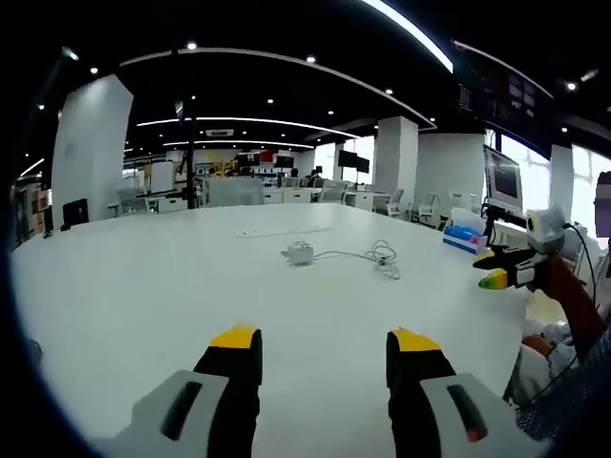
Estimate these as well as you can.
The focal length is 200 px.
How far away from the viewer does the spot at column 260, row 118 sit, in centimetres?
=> Its depth is about 447.3 centimetres.
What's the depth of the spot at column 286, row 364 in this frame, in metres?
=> 0.155 metres or so.
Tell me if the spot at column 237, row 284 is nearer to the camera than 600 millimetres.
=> Yes
